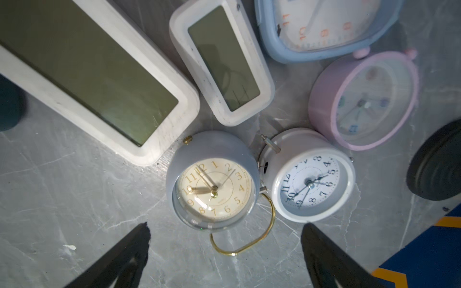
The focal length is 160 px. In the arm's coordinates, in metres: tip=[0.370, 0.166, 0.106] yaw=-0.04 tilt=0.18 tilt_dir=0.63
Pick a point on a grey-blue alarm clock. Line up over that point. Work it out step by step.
Grey-blue alarm clock: pixel (214, 184)
Going straight down, the gripper lands at: (219, 182)
Offset right in the picture: about -0.004 m
Offset up in the picture: about -0.001 m
Picture right, in the arm's axes = (cos(yaw), sin(yaw)) = (cos(-0.04), sin(-0.04)) = (0.999, -0.040)
Picture up, in the arm's axes = (-sin(yaw), cos(yaw)) = (0.040, 0.999)
Move = offset right * picture right + offset up * picture up = -0.004 * (0.999, -0.040) + (-0.001) * (0.040, 0.999) = (-0.004, -0.001) m
New position = tip + move = (0.370, 0.166) + (-0.004, -0.001) = (0.366, 0.165) m
Length of the move = sqrt((-0.004)^2 + (-0.001)^2) = 0.004 m
Lined up before moving (within 0.02 m)? 0.004 < 0.02, so yes
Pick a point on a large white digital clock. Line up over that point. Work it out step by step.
Large white digital clock: pixel (95, 74)
Going straight down, the gripper lands at: (219, 182)
Offset right in the picture: about -0.076 m
Offset up in the picture: about 0.081 m
Picture right, in the arm's axes = (cos(yaw), sin(yaw)) = (cos(-0.04), sin(-0.04)) = (0.999, -0.040)
Picture up, in the arm's axes = (-sin(yaw), cos(yaw)) = (0.040, 0.999)
Move = offset right * picture right + offset up * picture up = -0.076 * (0.999, -0.040) + 0.081 * (0.040, 0.999) = (-0.073, 0.084) m
New position = tip + move = (0.370, 0.166) + (-0.073, 0.084) = (0.297, 0.250) m
Length of the move = sqrt((-0.073)^2 + 0.084^2) = 0.111 m
Lined up before moving (within 0.02 m)? 0.111 >= 0.02, so no
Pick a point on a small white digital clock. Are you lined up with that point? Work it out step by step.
Small white digital clock: pixel (221, 65)
Going straight down, the gripper lands at: (219, 182)
Offset right in the picture: about 0.004 m
Offset up in the picture: about 0.088 m
Picture right, in the arm's axes = (cos(yaw), sin(yaw)) = (cos(-0.04), sin(-0.04)) = (0.999, -0.040)
Picture up, in the arm's axes = (-sin(yaw), cos(yaw)) = (0.040, 0.999)
Move = offset right * picture right + offset up * picture up = 0.004 * (0.999, -0.040) + 0.088 * (0.040, 0.999) = (0.008, 0.088) m
New position = tip + move = (0.370, 0.166) + (0.008, 0.088) = (0.378, 0.254) m
Length of the move = sqrt(0.008^2 + 0.088^2) = 0.088 m
Lined up (within 0.02 m)? 0.088 >= 0.02, so no
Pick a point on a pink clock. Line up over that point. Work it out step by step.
Pink clock: pixel (361, 99)
Going straight down, the gripper lands at: (219, 182)
Offset right in the picture: about 0.141 m
Offset up in the picture: about 0.063 m
Picture right, in the arm's axes = (cos(yaw), sin(yaw)) = (cos(-0.04), sin(-0.04)) = (0.999, -0.040)
Picture up, in the arm's axes = (-sin(yaw), cos(yaw)) = (0.040, 0.999)
Move = offset right * picture right + offset up * picture up = 0.141 * (0.999, -0.040) + 0.063 * (0.040, 0.999) = (0.143, 0.057) m
New position = tip + move = (0.370, 0.166) + (0.143, 0.057) = (0.513, 0.223) m
Length of the move = sqrt(0.143^2 + 0.057^2) = 0.154 m
Lined up before moving (within 0.02 m)? 0.154 >= 0.02, so no
